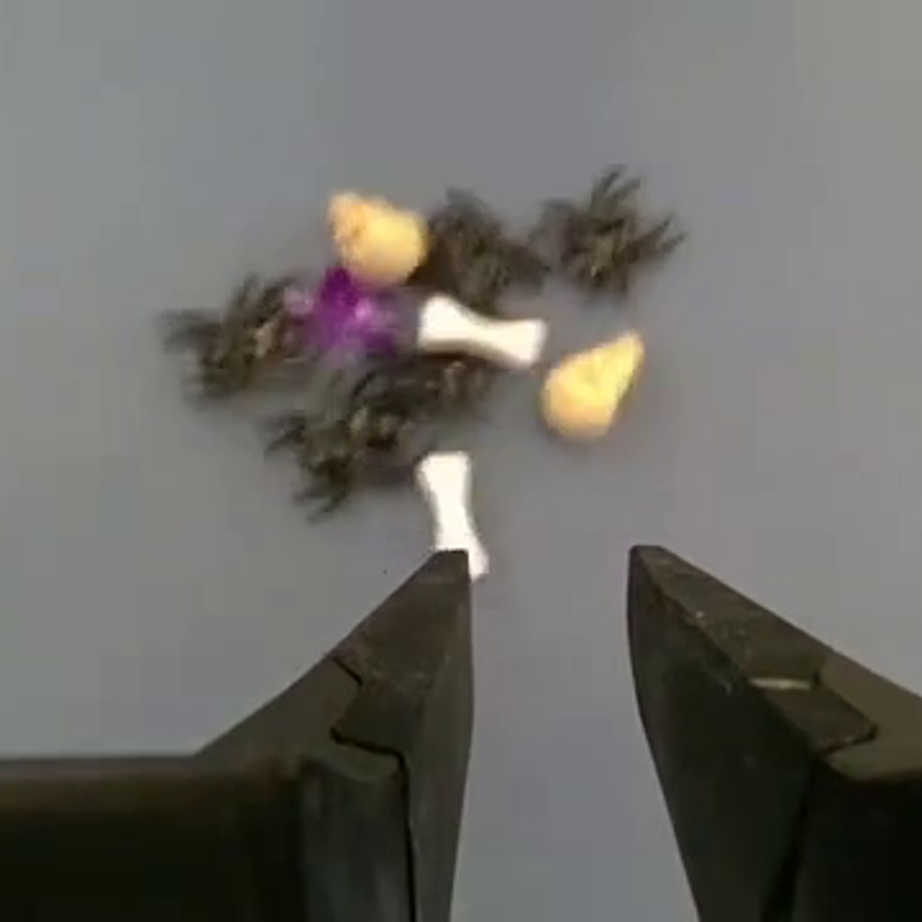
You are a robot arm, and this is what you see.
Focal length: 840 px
> In a per-half count of items, which half's total, right or left, does the dark spider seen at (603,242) add to?
A. right B. left
A. right
> If a printed copy of the photo were rotated by 180 degrees twice, where would the dark spider be, left or right?
A. left B. right
B. right
